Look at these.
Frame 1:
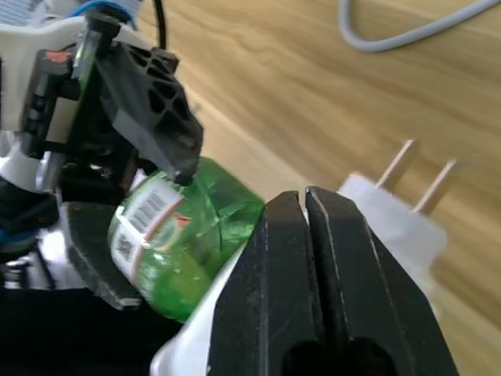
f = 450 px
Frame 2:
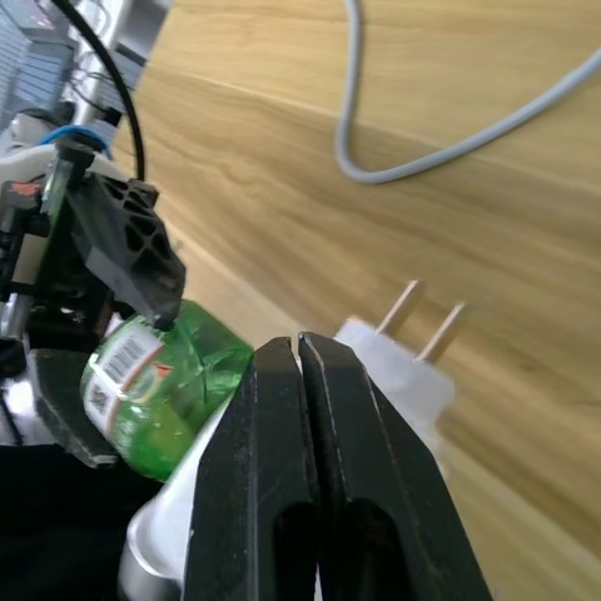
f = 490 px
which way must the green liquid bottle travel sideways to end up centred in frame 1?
right
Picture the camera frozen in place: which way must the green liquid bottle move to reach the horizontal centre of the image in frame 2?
right
